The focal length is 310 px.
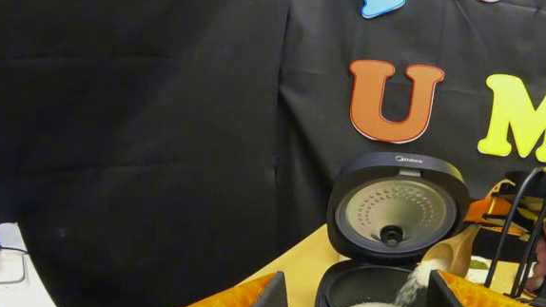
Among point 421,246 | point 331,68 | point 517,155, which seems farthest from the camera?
point 331,68

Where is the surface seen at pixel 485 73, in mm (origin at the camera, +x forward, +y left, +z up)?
(724, -626, 284)

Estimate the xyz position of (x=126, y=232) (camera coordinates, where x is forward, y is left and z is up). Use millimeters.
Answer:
(780, 441, -247)

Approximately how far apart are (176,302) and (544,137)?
1.347m

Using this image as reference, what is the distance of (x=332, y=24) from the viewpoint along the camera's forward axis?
953 millimetres

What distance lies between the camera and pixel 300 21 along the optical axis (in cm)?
98.8

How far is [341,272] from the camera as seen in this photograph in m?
0.462

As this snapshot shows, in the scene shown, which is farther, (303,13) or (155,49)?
(303,13)

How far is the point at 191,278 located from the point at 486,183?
40.41 inches

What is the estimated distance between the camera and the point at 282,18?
0.979m

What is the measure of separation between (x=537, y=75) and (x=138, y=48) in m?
1.152

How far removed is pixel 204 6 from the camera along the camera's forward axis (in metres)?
0.788

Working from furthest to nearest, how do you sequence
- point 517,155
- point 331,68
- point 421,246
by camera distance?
point 331,68 > point 517,155 > point 421,246

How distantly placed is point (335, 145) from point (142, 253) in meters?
0.737

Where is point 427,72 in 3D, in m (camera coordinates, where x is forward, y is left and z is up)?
(0.822, -0.466, 0.291)

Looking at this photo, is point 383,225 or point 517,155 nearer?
point 383,225

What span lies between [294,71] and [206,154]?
1.420 feet

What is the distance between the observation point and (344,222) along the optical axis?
46.3 centimetres

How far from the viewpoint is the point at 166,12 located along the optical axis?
0.724m

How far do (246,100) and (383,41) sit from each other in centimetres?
49.5

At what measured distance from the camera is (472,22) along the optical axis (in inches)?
28.38

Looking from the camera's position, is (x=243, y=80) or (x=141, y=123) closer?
(x=141, y=123)

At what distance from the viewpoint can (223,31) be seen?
85.4 centimetres
